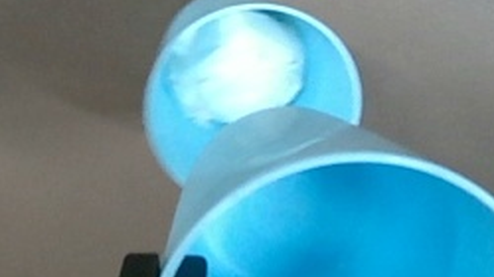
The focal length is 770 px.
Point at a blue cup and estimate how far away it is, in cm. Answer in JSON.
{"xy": [277, 34], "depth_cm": 33.1}
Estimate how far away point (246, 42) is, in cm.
32.8
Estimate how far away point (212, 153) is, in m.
0.195
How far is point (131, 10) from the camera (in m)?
0.338
